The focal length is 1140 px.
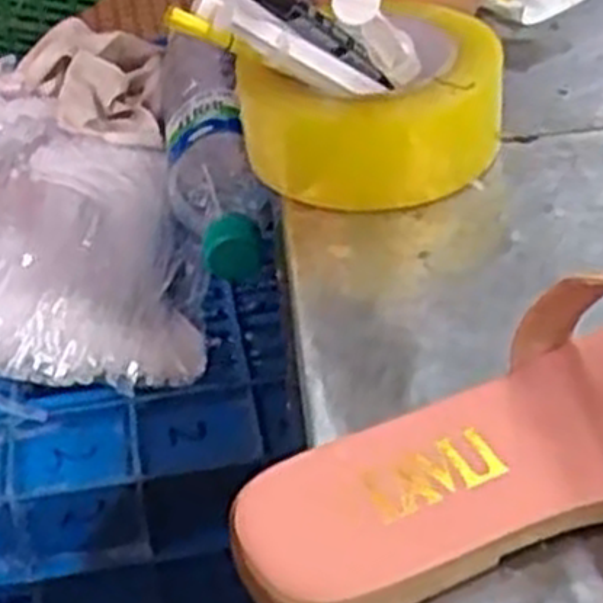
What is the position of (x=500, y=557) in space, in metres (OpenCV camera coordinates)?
(0.059, 0.076, 0.353)

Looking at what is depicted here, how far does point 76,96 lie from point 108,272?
0.549ft

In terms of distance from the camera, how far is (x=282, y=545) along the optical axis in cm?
35.1

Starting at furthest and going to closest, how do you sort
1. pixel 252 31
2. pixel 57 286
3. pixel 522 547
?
1. pixel 57 286
2. pixel 252 31
3. pixel 522 547

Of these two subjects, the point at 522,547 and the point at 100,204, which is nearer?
the point at 522,547

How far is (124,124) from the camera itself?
715mm

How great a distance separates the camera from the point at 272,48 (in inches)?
19.42

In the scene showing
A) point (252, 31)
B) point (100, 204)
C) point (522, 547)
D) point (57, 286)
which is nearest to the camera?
point (522, 547)

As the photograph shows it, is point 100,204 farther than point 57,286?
Yes

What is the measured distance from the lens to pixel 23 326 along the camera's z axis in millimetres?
575

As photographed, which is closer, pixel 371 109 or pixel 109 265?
pixel 371 109

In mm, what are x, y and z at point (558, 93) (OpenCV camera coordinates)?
(130, -105, 574)

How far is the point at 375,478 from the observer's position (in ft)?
1.20

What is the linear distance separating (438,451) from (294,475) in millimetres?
46

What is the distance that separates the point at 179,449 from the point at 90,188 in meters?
0.20

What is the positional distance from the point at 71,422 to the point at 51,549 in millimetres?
61

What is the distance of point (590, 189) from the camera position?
1.666 feet

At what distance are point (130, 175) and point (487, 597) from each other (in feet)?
1.33

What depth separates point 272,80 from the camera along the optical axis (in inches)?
19.81

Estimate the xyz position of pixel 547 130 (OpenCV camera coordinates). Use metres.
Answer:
(0.119, -0.083, 0.551)

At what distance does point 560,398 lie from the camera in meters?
0.38

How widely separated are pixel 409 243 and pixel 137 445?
0.553 ft

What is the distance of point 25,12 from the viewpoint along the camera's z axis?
157.7cm
